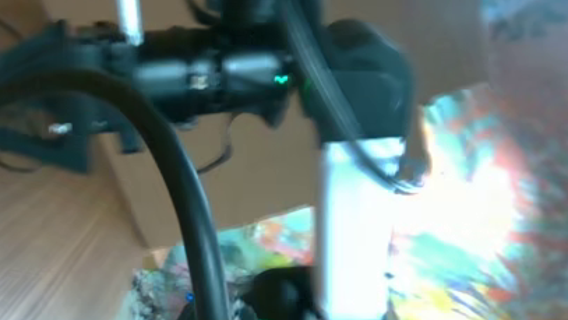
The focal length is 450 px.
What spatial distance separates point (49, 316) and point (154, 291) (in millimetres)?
2159

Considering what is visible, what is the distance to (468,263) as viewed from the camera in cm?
288.7

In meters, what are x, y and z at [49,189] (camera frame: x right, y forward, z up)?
(-0.384, 0.697, -0.048)

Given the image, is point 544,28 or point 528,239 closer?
point 544,28

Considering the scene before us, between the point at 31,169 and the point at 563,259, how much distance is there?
3037 millimetres

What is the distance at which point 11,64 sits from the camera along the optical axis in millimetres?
197

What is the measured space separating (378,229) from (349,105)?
0.376 ft

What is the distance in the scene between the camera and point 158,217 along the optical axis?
99.8 cm

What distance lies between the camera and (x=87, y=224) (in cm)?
78.3

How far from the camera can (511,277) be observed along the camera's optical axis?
291.7 cm

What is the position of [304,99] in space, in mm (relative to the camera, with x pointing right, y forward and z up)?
(12, 288, 38)

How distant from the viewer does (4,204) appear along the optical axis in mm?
585

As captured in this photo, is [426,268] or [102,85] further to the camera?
[426,268]

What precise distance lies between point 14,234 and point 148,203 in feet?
1.324

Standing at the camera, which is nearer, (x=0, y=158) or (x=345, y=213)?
(x=345, y=213)

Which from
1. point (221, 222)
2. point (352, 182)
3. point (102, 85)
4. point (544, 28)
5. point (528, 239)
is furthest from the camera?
point (528, 239)

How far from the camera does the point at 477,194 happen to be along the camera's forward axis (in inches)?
107.86

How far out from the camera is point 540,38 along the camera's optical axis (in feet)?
7.996

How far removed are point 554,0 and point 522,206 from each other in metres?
1.104

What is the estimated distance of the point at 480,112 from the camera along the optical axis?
8.453 feet

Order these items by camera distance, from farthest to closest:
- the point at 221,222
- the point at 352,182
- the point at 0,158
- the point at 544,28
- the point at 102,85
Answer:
1. the point at 544,28
2. the point at 221,222
3. the point at 0,158
4. the point at 352,182
5. the point at 102,85

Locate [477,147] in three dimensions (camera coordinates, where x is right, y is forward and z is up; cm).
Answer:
(104.9, 264.5, 6.9)

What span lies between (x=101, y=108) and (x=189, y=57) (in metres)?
0.066
